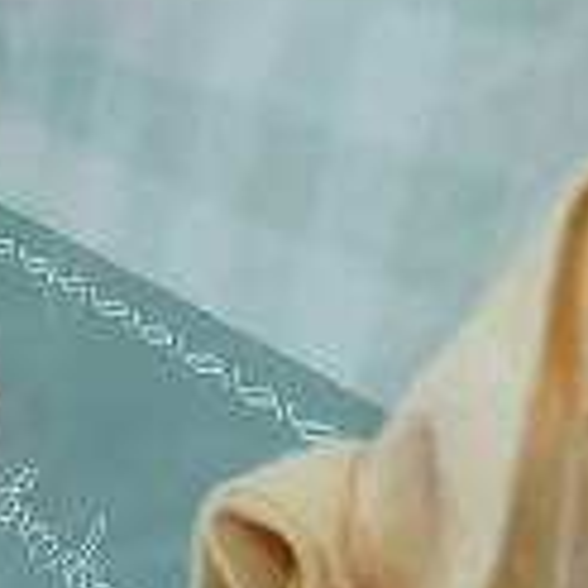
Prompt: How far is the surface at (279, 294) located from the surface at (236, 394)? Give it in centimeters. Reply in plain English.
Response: The Euclidean distance from the surface at (279, 294) to the surface at (236, 394) measures 4.4 cm.

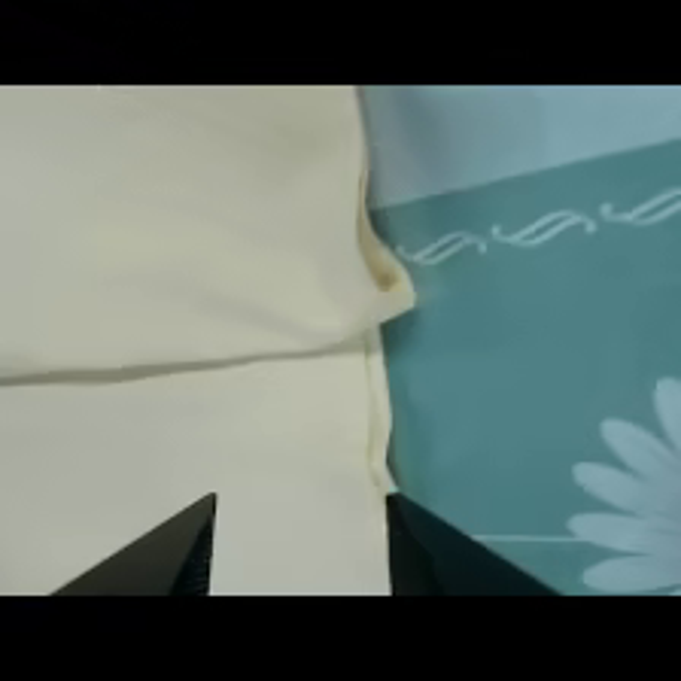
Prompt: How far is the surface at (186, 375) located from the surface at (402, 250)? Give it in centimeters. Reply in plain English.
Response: The Euclidean distance from the surface at (186, 375) to the surface at (402, 250) measures 12.1 cm.

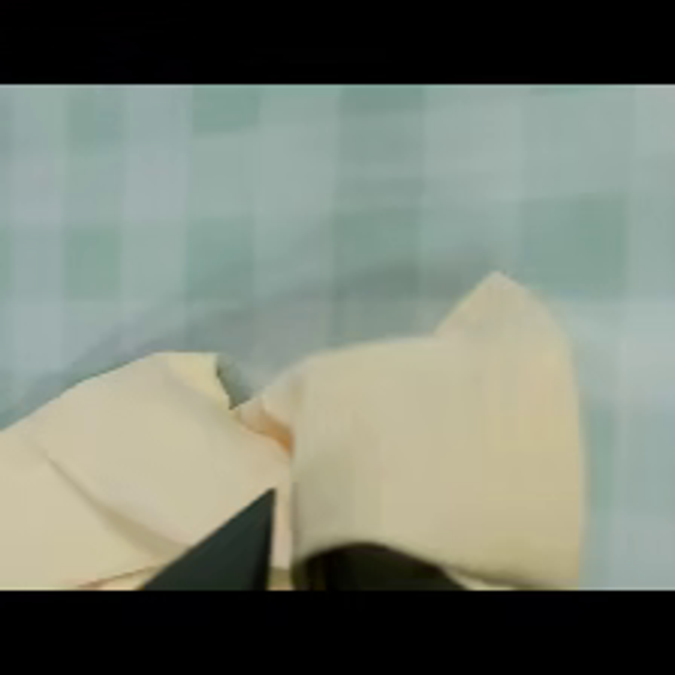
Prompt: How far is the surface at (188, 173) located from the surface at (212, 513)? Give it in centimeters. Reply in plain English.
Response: The Euclidean distance from the surface at (188, 173) to the surface at (212, 513) measures 17.4 cm.

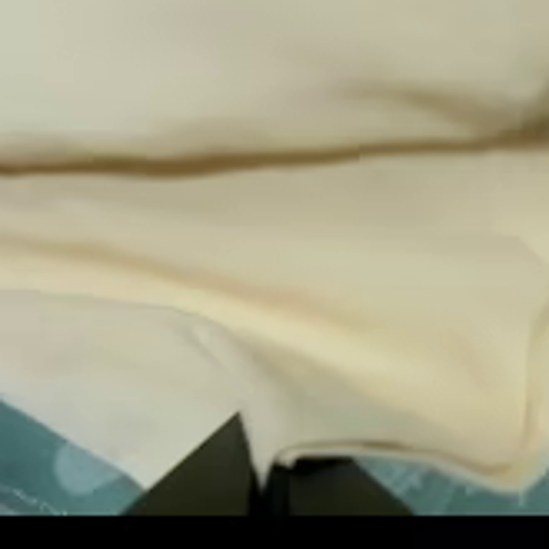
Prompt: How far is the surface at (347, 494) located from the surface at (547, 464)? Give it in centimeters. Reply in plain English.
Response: The Euclidean distance from the surface at (347, 494) to the surface at (547, 464) measures 10.4 cm.

